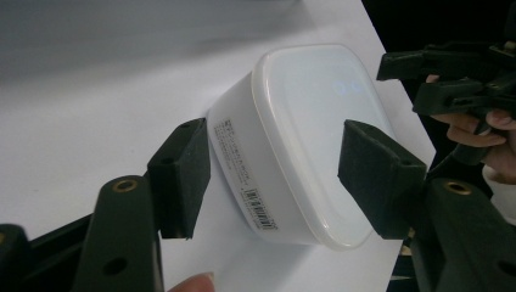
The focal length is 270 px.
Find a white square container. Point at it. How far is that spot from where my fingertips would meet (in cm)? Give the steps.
Where the fingertips would meet: pixel (269, 134), depth ≈ 10.8 cm
White square container: pixel (276, 118), depth ≈ 12.4 cm
Forward = object depth - fingertip depth = 12.4 - 10.8 = 1.6 cm
Right of the fingertips ≈ 0.4 cm
Down from the fingertips ≈ -0.8 cm
Distance = sqrt(forward^2 + right^2 + down^2) = sqrt(1.6^2 + 0.4^2 + (-0.8)^2) = 1.8 cm
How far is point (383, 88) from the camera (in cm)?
40.3
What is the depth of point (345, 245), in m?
0.132
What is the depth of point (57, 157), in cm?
11.6
